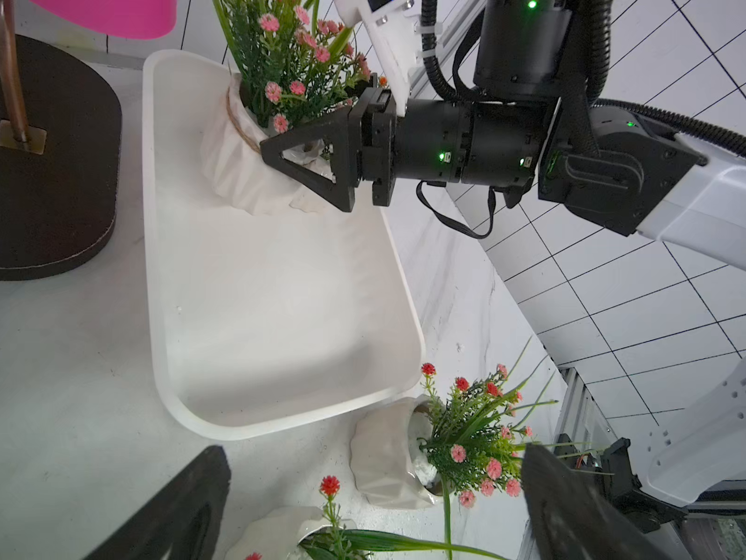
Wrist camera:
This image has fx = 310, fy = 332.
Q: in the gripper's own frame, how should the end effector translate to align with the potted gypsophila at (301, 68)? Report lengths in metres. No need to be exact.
Depth aside, aligning with the potted gypsophila at (301, 68) needs a move of 0.05 metres to the left and 0.11 metres up.

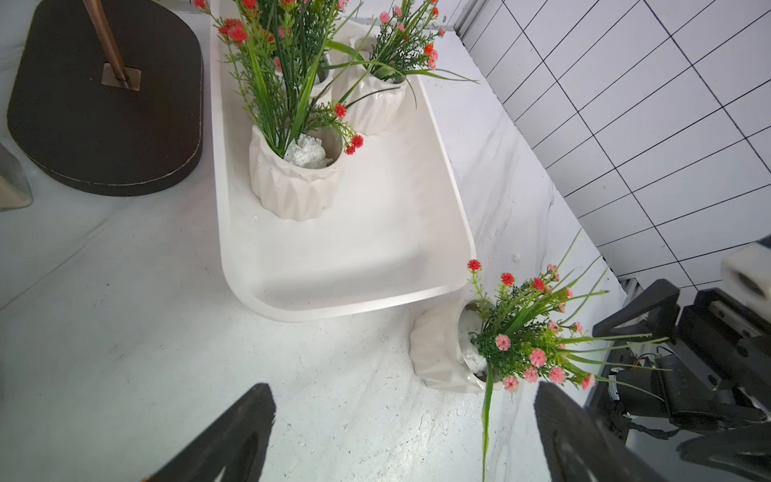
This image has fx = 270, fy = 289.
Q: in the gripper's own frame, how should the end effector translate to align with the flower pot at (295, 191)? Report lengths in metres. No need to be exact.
Depth aside, aligning with the flower pot at (295, 191) needs a move of 0.09 metres to the left and 0.01 metres up.

